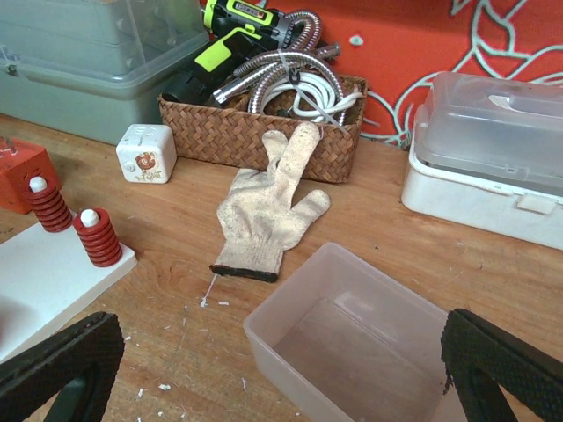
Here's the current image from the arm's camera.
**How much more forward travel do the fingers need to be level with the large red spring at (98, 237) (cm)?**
About 18.7cm

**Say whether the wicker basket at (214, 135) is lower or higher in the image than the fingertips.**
Higher

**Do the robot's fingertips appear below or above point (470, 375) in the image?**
Above

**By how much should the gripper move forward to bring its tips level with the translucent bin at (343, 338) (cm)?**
About 15.1cm

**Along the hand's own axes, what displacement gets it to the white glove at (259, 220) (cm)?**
2.8cm to the left; 11.4cm down; 27.1cm forward

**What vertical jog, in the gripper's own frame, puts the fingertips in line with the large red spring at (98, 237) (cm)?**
8.8cm down

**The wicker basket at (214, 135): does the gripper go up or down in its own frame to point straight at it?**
Down

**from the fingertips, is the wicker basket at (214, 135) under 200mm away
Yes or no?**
No

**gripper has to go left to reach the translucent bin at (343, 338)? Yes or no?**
No

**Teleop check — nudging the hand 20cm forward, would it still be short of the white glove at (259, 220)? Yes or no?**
Yes

